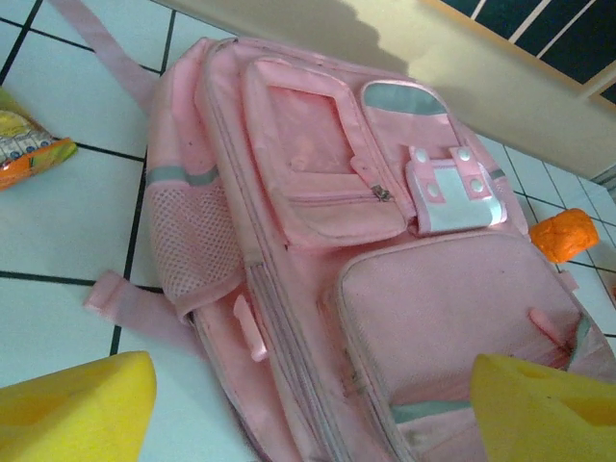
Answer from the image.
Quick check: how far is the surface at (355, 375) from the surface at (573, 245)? 37.5 cm
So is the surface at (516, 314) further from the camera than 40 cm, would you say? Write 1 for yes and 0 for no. 0
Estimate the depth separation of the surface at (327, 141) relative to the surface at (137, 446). 21.3 cm
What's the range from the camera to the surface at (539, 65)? 52.2 cm
